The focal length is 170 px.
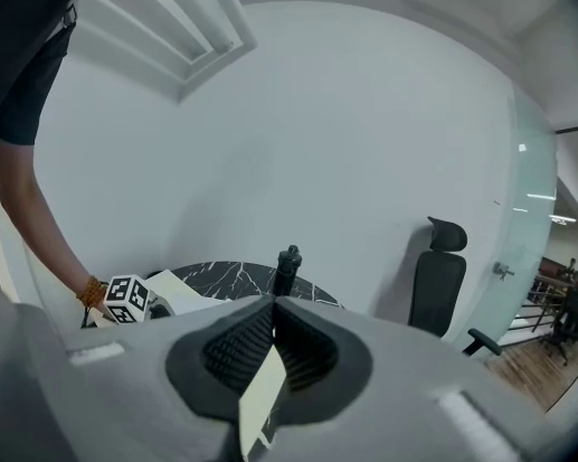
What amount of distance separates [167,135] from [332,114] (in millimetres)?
1140

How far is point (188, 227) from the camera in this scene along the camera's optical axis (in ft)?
3.63

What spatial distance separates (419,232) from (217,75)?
164.1 cm

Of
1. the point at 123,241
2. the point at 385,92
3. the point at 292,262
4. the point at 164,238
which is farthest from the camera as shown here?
the point at 164,238

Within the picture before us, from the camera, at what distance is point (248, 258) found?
108.6cm

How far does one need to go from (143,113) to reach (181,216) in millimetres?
761

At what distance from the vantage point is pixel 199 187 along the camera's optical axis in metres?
1.02

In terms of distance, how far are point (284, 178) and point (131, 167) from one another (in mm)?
970

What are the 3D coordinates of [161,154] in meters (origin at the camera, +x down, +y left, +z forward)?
(-0.535, 0.909, 0.934)

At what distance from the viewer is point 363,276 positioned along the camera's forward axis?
1002 millimetres

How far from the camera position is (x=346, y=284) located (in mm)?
1030

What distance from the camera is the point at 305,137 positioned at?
85.5cm

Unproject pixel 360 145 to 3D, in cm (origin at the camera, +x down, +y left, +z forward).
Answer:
(-45.3, -40.0, 82.8)

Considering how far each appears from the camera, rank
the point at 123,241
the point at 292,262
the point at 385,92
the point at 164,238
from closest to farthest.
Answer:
the point at 292,262 → the point at 385,92 → the point at 123,241 → the point at 164,238

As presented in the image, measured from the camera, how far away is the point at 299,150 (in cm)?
88.0

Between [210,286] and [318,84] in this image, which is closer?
[210,286]

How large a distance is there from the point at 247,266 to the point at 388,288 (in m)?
0.88

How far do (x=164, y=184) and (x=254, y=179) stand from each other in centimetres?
74.7

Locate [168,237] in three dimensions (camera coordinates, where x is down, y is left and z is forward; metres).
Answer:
(0.073, 0.966, 1.163)

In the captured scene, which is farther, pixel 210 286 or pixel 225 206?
pixel 225 206

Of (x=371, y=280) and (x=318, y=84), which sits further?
(x=371, y=280)

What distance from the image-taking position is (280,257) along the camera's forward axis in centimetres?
64.5

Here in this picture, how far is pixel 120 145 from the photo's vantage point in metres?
0.61
